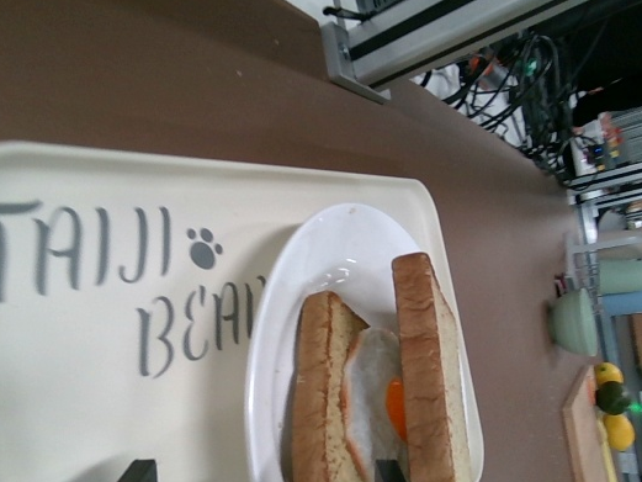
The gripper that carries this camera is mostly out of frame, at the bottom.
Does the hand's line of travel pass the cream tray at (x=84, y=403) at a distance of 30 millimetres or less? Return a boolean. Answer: False
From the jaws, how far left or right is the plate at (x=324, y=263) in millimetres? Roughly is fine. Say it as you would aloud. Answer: Right: twenty-six millimetres.
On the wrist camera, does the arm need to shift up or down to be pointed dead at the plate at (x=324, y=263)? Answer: Up.
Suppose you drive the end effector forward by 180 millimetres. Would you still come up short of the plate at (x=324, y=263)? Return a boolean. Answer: False
